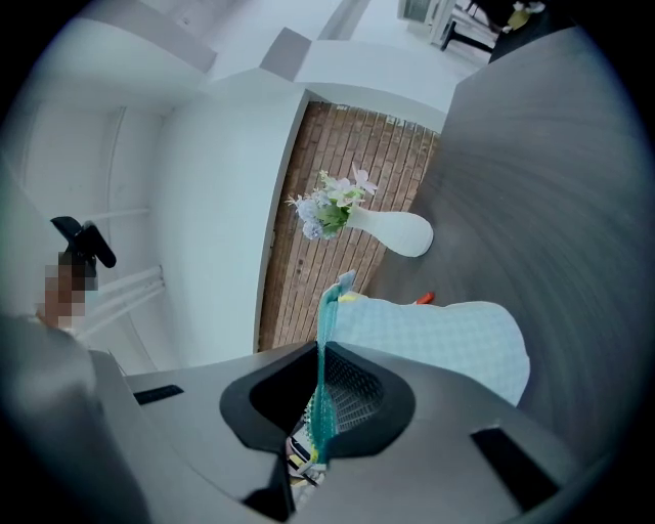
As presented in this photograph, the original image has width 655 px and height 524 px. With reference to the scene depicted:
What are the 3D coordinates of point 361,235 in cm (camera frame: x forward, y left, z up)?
(91.0, -23.2, 18.1)

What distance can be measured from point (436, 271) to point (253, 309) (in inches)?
45.73

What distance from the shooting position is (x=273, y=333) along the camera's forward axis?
128.5 centimetres

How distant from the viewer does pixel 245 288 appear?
105.0 cm

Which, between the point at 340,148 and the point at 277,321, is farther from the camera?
the point at 277,321

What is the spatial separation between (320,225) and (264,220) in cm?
69.1

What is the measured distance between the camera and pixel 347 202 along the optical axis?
0.916 ft

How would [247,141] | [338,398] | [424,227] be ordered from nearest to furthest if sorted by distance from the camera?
1. [338,398]
2. [424,227]
3. [247,141]

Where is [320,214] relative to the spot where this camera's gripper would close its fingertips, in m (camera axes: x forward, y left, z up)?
(0.189, -0.002, 0.155)

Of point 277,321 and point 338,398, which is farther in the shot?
point 277,321

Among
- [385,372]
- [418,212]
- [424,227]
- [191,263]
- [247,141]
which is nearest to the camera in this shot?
[385,372]

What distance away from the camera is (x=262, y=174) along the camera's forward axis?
2.632 ft

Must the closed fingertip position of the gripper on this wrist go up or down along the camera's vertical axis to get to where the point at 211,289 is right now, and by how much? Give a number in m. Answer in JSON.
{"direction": "down", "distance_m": 0.144}

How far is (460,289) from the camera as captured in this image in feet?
0.62

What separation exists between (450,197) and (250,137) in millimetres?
1094

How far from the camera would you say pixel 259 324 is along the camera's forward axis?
1.24 meters

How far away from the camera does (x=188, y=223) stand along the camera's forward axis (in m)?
1.02

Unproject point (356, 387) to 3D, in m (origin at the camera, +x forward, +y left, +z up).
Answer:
(0.072, -0.018, -0.067)

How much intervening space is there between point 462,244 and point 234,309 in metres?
1.39

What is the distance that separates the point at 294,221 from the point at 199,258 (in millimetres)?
876

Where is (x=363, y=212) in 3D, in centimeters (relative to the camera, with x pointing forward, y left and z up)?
(33.8, -9.3, 12.3)

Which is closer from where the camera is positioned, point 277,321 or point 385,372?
point 385,372

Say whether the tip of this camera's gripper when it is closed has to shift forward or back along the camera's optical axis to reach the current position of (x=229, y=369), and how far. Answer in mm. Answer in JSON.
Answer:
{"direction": "back", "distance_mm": 46}

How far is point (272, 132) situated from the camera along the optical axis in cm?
71.8

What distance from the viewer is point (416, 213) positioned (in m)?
0.44

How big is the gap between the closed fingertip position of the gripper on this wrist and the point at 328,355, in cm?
1.6

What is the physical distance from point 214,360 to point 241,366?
2238mm
